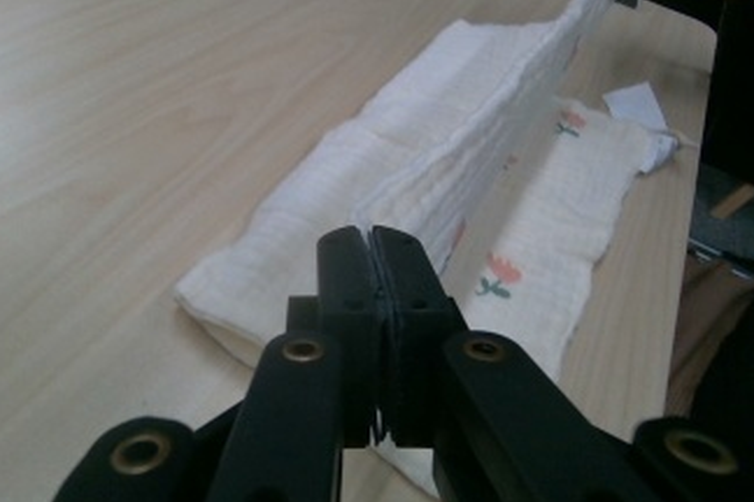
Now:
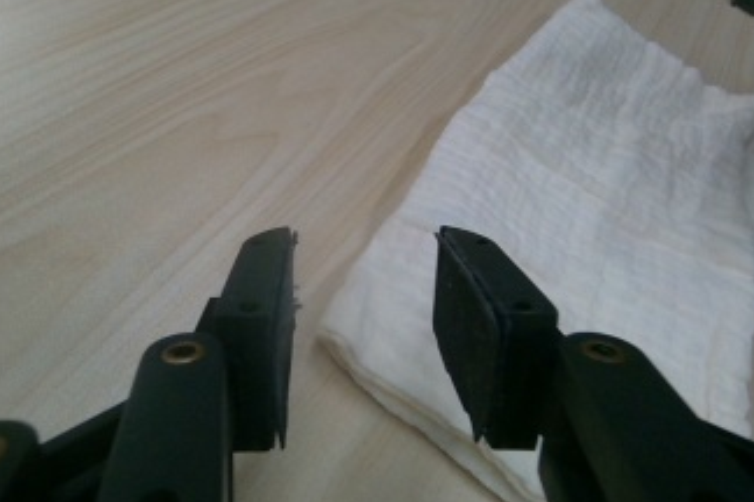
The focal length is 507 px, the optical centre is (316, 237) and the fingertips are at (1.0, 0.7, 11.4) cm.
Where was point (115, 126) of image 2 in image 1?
[114, 120]
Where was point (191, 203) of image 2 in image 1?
[170, 162]
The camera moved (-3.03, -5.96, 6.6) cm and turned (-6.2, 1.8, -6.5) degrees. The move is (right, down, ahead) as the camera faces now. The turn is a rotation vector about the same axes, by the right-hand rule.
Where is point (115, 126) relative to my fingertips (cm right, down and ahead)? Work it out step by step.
Same point in image 1: (114, 120)
Lens distortion: small
Without the rotation = (114, 120) rotated by (6.2, -1.8, 6.5) degrees = (106, 34)
Parallax in y = 34 - 126 = -92 px
Pixels from centre = 34 - 237 = -203 px
Depth = (focal length * move down - pixels from centre * move ahead) / parallax = (507 * (-5.96) - (-203) * 6.6) / (-92) = (-3021.72 - (-1339.8)) / (-92) = -1681.92 / (-92) = 18.3 cm
Right of the camera = (x - centre x) * depth / focal length = (115 - 316) * 18.3 / 507 = -7.3 cm
Down from the camera = (y - centre y) * depth / focal length = (126 - 237) * 18.3 / 507 = -4.0 cm
From the fingertips = (right, down, depth) - fingertips = (-7.3, -4.0, 18.3) - (1.0, 0.7, 11.4) = (-8.3, -4.7, 6.9) cm
Between the fingers? no
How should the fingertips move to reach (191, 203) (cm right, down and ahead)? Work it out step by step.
Same point in image 1: (170, 162)
Lens distortion: small
Without the rotation = (170, 162) rotated by (6.2, -1.8, 6.5) degrees = (162, 86)
Parallax in y = 86 - 203 = -117 px
Pixels from centre = 86 - 237 = -151 px
Depth = (focal length * move down - pixels from centre * move ahead) / parallax = (507 * (-5.96) - (-151) * 6.6) / (-117) = (-3021.72 - (-996.6)) / (-117) = -2025.12 / (-117) = 17.3 cm
Right of the camera = (x - centre x) * depth / focal length = (191 - 316) * 17.3 / 507 = -4.3 cm
Down from the camera = (y - centre y) * depth / focal length = (203 - 237) * 17.3 / 507 = -1.2 cm
From the fingertips = (right, down, depth) - fingertips = (-4.3, -1.2, 17.3) - (1.0, 0.7, 11.4) = (-5.3, -1.9, 5.9) cm
Between the fingers? no
